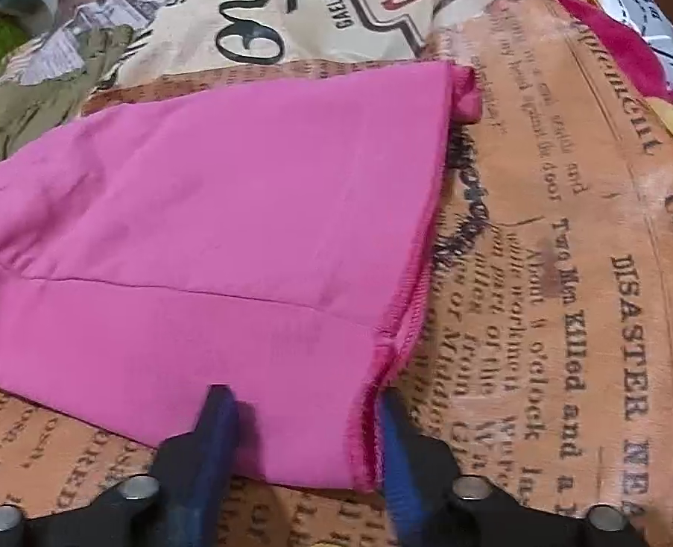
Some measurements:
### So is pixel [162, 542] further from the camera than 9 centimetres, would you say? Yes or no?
No

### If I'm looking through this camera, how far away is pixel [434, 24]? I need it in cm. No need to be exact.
26

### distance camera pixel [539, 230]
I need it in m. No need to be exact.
0.18

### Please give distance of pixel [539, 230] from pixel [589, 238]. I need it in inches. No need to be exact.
1

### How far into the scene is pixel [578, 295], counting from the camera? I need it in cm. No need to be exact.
15

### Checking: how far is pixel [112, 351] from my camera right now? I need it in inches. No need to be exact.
5

